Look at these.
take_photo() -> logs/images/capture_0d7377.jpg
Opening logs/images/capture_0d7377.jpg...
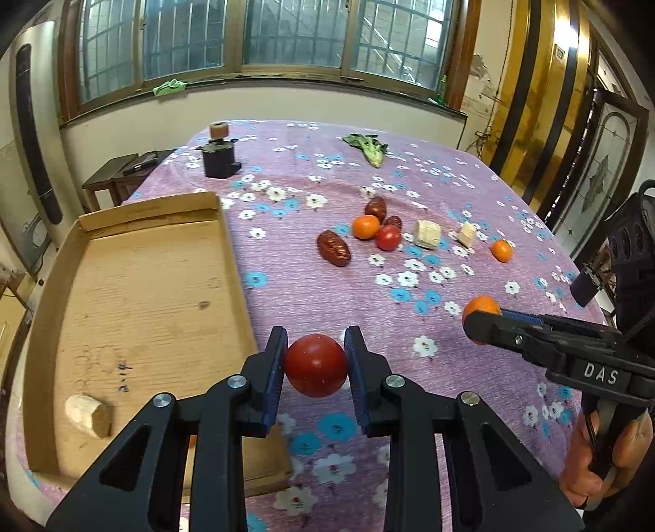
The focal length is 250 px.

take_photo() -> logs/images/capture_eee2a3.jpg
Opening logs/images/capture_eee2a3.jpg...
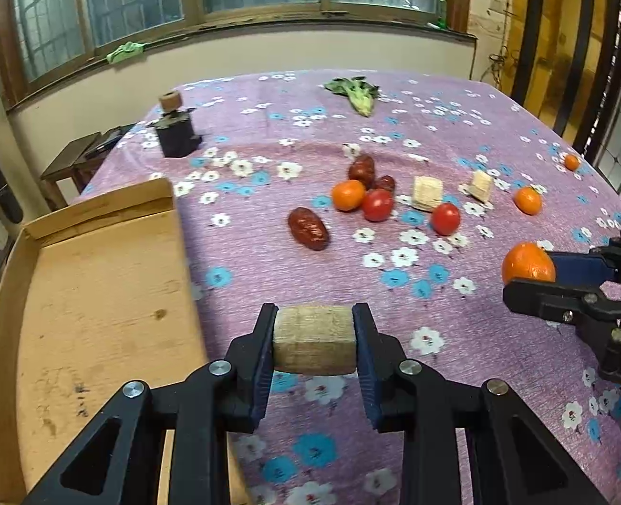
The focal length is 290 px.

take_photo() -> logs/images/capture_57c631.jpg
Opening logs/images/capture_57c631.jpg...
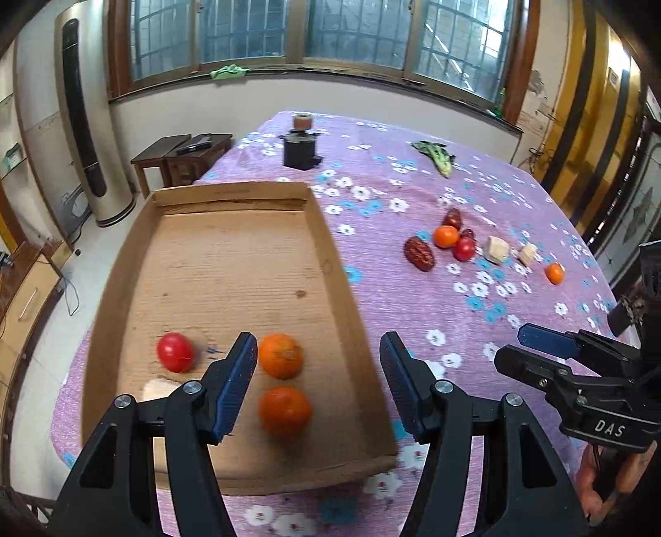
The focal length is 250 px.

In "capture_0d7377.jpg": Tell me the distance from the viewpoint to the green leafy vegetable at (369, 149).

50.3 cm

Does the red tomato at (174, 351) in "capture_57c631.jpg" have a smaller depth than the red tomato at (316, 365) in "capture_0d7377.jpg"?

No

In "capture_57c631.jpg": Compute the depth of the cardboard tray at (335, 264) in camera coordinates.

23.4 cm

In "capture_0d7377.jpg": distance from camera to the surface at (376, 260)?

28.4 cm

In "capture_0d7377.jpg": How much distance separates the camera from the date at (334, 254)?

26.2 cm

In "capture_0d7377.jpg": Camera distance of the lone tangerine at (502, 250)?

30.2 cm

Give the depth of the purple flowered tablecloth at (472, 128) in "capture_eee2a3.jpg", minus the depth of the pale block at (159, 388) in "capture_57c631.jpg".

30.5 cm

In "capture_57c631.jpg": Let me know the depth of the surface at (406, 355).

9.4 cm

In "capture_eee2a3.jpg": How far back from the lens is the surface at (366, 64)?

117.5 cm

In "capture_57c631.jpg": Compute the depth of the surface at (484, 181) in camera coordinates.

49.4 cm

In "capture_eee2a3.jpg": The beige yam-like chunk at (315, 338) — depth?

10.2 cm

